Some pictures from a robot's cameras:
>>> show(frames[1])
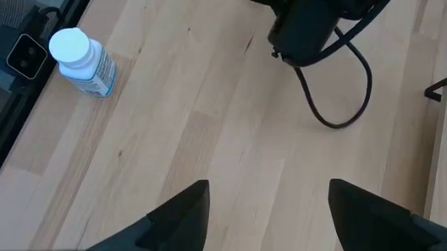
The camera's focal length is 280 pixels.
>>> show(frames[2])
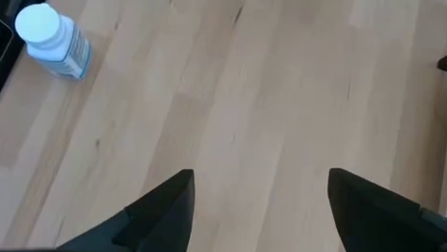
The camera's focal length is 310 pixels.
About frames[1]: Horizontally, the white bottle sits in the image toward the left.
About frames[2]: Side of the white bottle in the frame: left.
